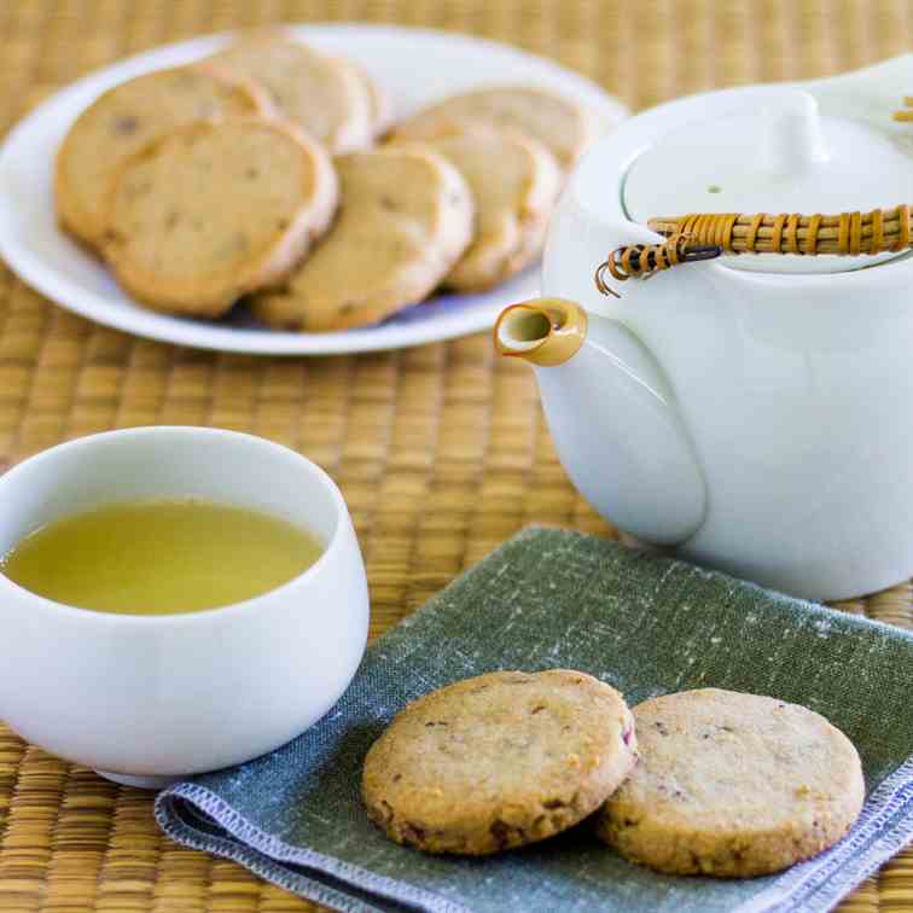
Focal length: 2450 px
<question>How far away from the viewer does the teapot lid knob sit? Measure in millimeters. No need to be exact. Write numbers in words.</question>
<answer>six hundred twenty millimetres</answer>
<question>How far away from the viewer does the cookie with nut pieces @ <499, 761> sit? Measure in millimeters. No need to be exact. Write numbers in words.</question>
<answer>five hundred fifty-six millimetres</answer>
<question>How far away from the viewer does the teapot spout @ <609, 417> sit? Measure in millimeters. No need to be exact. Write numbers in words.</question>
<answer>six hundred thirty-two millimetres</answer>
